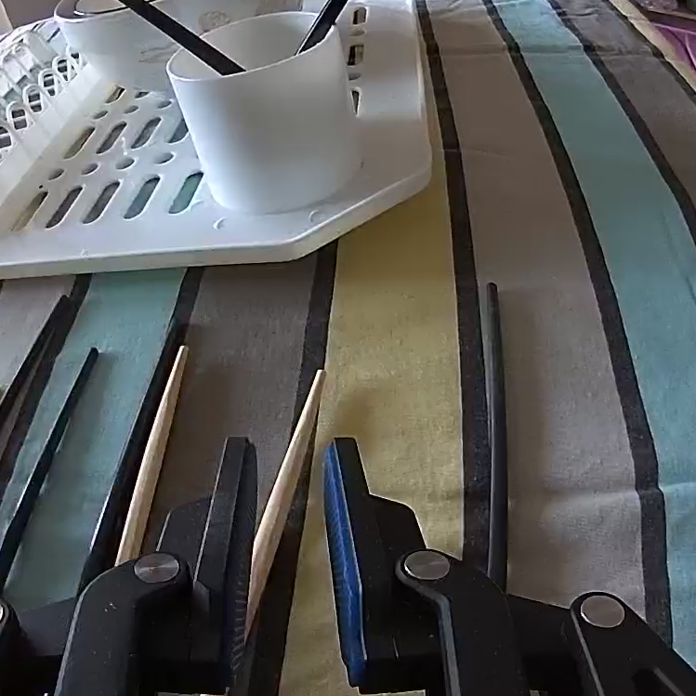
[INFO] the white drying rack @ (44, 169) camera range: 30 cm
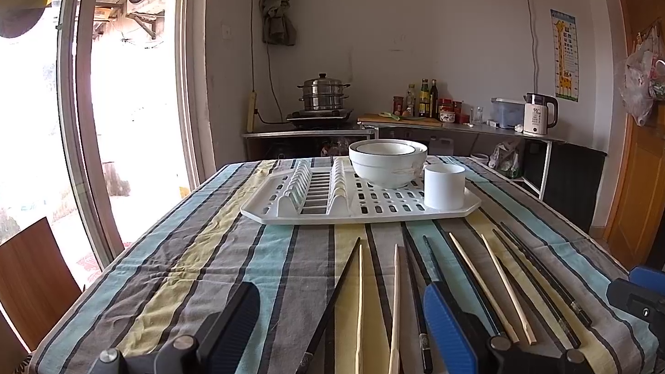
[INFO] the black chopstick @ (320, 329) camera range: 23 cm
